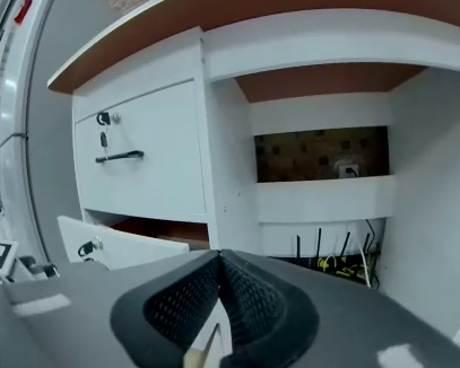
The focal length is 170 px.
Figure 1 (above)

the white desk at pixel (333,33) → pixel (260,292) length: 10.4 inches.
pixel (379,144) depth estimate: 22.7 inches.
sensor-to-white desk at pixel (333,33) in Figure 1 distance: 5.6 inches.
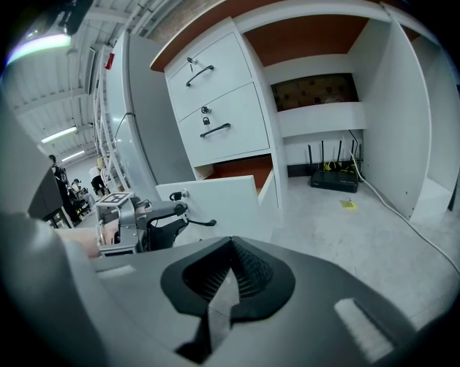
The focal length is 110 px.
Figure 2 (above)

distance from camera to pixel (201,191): 8.3 inches.
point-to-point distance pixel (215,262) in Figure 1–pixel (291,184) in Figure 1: 20.5 inches.
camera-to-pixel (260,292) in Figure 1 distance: 2.9 inches.
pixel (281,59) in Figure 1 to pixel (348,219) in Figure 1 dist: 23.0 inches.
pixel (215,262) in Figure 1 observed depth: 4.0 inches.
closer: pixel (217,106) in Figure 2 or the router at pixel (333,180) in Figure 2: Pixel (217,106) in Figure 2.
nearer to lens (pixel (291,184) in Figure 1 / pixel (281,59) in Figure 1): Pixel (281,59) in Figure 1.
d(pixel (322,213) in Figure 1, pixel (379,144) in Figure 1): 15.7 inches.
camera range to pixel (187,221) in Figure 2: 9.8 inches.
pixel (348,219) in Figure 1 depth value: 21.2 inches.
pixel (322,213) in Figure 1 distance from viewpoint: 22.0 inches.
